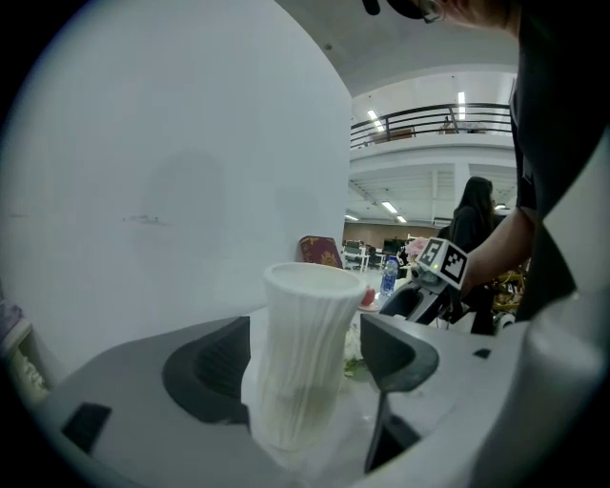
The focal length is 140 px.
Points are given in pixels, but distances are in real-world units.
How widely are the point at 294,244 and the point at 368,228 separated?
5.16 metres

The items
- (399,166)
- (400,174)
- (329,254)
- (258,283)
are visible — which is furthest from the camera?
(400,174)

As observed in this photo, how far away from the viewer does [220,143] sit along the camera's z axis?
1.017 feet

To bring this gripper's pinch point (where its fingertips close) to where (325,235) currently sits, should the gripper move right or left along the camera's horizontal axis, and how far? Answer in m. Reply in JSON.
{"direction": "right", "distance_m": 0.080}

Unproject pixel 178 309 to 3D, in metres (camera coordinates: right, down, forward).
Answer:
(-0.331, 0.165, 0.280)

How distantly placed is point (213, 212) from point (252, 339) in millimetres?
340

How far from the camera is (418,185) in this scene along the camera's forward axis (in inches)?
109.49

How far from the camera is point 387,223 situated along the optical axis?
4.81 metres

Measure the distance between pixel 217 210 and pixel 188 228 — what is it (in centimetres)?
8.9

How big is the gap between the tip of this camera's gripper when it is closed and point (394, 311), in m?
0.26

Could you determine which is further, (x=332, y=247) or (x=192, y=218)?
(x=332, y=247)

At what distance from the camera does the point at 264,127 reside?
0.39 meters

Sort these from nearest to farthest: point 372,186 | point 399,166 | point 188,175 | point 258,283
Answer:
point 188,175, point 258,283, point 399,166, point 372,186

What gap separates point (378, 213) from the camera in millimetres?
4595

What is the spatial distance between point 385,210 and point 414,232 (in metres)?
1.67

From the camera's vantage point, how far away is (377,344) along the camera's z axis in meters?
0.06

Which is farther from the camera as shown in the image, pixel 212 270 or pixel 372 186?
pixel 372 186

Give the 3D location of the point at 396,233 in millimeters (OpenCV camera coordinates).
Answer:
(3282, -426, 4832)

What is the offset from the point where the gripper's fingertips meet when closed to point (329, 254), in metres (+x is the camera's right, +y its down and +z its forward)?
(0.083, -0.018, 0.475)

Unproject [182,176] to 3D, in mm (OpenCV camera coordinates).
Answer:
(-301, -166, 263)

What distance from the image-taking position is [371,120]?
242.2 cm

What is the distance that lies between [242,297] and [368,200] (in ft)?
14.59

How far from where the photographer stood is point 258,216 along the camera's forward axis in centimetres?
43.0

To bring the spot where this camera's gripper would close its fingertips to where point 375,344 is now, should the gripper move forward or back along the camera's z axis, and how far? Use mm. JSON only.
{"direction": "back", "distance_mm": 44}

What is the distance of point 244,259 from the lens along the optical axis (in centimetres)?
41.2

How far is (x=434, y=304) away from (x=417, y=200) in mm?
4686

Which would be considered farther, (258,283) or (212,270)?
(258,283)
